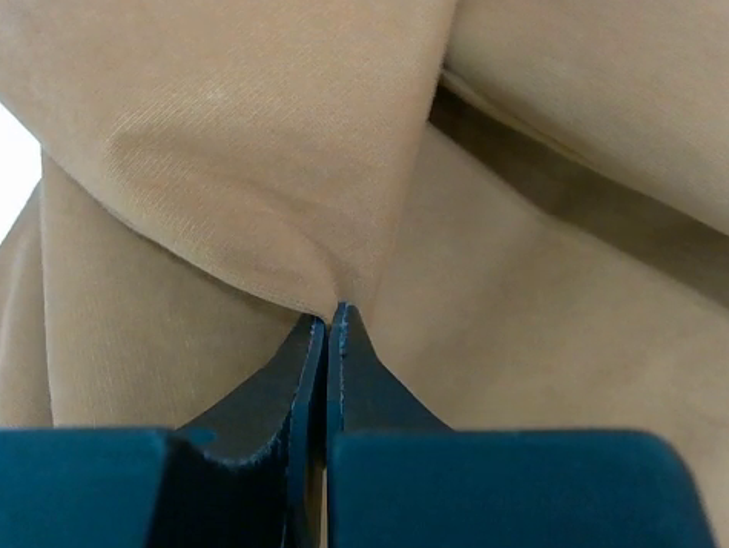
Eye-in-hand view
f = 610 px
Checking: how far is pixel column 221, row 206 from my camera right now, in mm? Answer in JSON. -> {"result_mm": 132}
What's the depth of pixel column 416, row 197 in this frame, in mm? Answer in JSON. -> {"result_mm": 173}
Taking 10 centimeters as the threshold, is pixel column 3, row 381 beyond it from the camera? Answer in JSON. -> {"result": true}
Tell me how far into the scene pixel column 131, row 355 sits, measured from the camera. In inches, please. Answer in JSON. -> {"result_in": 5.8}
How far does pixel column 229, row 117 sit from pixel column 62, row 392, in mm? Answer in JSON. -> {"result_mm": 79}
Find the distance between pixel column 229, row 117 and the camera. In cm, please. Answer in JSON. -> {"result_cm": 13.1}
